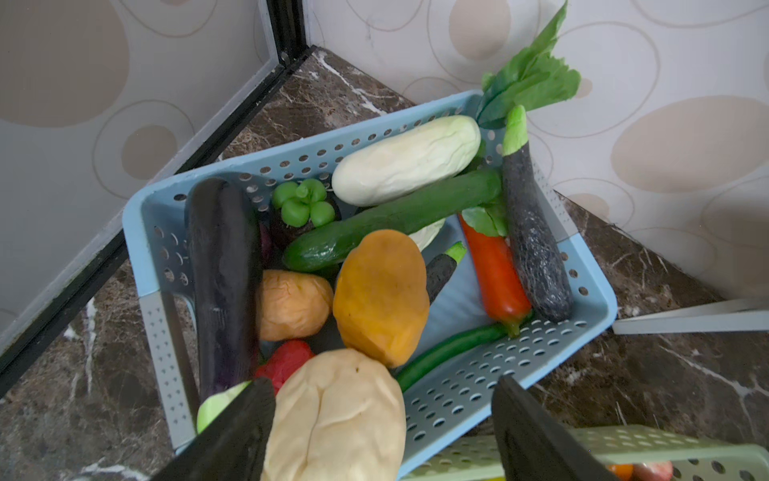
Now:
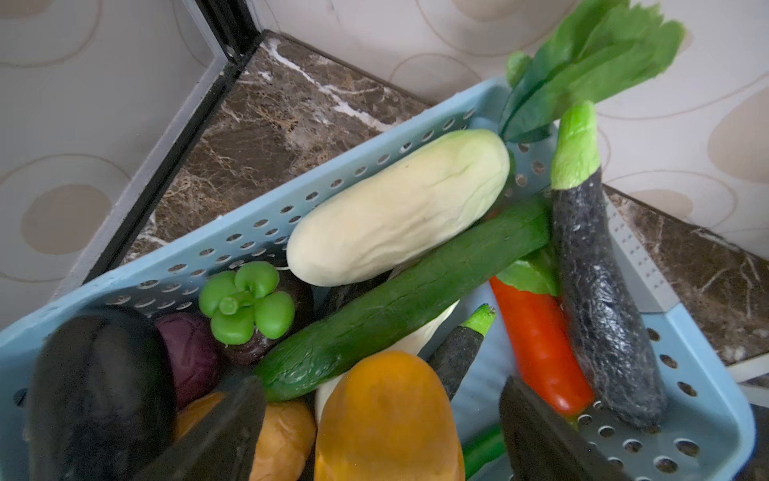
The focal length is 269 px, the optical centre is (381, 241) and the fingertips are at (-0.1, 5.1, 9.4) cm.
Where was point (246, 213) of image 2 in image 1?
[313, 141]
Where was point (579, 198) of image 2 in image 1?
[516, 159]
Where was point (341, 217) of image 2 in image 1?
[374, 154]
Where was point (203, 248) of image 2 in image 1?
[284, 159]
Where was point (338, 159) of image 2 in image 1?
[373, 120]
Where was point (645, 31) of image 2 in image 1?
[558, 71]
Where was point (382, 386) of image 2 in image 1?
[384, 237]
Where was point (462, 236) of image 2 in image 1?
[448, 179]
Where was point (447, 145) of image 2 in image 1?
[444, 120]
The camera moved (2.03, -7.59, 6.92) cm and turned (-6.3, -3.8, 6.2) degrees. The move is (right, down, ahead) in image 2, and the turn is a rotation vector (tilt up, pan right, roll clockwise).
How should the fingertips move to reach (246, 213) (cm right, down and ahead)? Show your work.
Same point in image 1: (313, 141)
Lens distortion: small, but non-square pixels can throw off triangulation
Depth by eye ≈ 12.8 cm
Right of the camera = (x - centre x) × depth / focal length = (246 - 381) × 12.8 / 269 = -6.4 cm
Down from the camera = (y - centre y) × depth / focal length = (213 - 241) × 12.8 / 269 = -1.3 cm
From the fingertips = (right, down, depth) - fingertips = (-6.4, -1.3, 12.8) - (-0.1, 5.1, 9.4) = (-6.3, -6.4, 3.4) cm
Would the fingertips close on that exact spot? no
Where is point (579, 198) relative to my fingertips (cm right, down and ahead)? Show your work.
Same point in image 1: (516, 159)
Lens distortion: small
Without the rotation = (516, 159) rotated by (6.3, 3.8, -6.2) degrees = (534, 105)
Shift in y = 105 - 198 = -93 px
Pixels from centre = 105 - 241 = -136 px
Depth = (focal length × move down - pixels from centre × move ahead) / shift = (269 × (-7.59) - (-136) × 6.92) / (-93) = (-2041.71 - (-941.12)) / (-93) = -1100.59 / (-93) = 11.8 cm
Right of the camera = (x - centre x) × depth / focal length = (579 - 381) × 11.8 / 269 = 8.7 cm
Down from the camera = (y - centre y) × depth / focal length = (198 - 241) × 11.8 / 269 = -1.9 cm
From the fingertips = (right, down, depth) - fingertips = (8.7, -1.9, 11.8) - (-0.1, 5.1, 9.4) = (8.8, -7.0, 2.4) cm
Would the fingertips close on that exact spot? no
